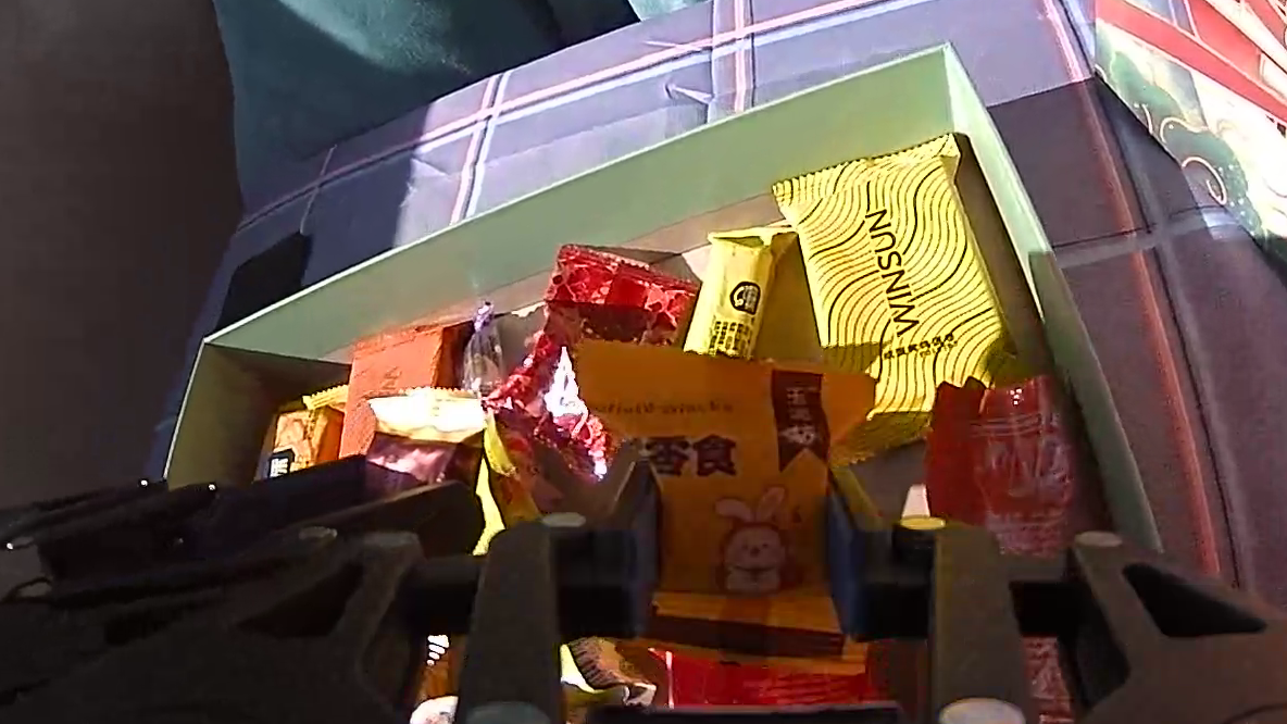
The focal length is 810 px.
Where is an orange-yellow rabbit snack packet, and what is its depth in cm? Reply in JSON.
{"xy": [736, 438], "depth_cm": 13.1}
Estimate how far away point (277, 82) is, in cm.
52.4
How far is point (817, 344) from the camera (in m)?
0.284
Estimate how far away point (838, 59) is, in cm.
36.8
